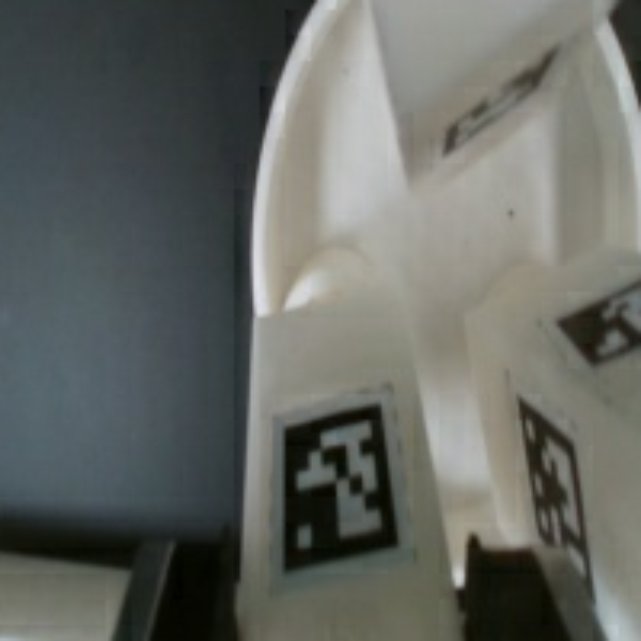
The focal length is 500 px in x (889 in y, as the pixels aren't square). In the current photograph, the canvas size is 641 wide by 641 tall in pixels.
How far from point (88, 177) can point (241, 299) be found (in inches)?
2.25

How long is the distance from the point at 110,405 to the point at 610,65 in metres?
0.168

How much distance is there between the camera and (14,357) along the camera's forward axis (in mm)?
183

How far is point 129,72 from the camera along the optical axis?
165 millimetres

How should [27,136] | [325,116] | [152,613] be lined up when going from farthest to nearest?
[27,136], [325,116], [152,613]

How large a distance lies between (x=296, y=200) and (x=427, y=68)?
85 mm

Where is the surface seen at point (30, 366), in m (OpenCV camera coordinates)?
(-0.105, 0.009, 0.183)

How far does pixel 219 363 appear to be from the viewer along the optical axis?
17.5cm

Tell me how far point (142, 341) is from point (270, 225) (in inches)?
2.42

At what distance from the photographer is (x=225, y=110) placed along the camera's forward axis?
16.3cm

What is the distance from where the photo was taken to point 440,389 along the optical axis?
6.29 inches

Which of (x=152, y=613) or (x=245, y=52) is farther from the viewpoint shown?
(x=245, y=52)

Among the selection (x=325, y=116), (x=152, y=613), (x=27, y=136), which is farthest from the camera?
(x=27, y=136)

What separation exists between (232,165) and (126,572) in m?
0.095

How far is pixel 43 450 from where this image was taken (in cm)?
18.7

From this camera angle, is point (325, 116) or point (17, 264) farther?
point (17, 264)

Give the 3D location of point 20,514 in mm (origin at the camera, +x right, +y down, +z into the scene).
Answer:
(-113, 41, 191)

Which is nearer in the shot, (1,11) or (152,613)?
(152,613)

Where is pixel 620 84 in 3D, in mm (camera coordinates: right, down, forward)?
(78, -35, 133)

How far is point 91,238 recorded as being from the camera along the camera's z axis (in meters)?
0.174

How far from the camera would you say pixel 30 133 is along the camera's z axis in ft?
0.562

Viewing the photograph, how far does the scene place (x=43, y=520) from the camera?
190 mm
